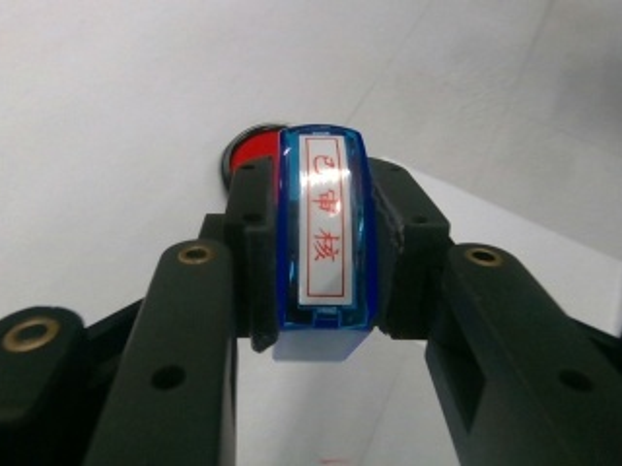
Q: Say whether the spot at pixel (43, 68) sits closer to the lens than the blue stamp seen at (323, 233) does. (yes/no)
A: No
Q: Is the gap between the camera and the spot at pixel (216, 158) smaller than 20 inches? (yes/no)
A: Yes
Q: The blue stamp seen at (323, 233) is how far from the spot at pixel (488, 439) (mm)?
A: About 44 millimetres
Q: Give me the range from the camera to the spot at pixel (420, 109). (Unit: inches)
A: About 11.8 inches
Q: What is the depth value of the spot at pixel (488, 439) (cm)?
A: About 6.4 centimetres
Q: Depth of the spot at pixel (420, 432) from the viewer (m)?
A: About 0.190 metres
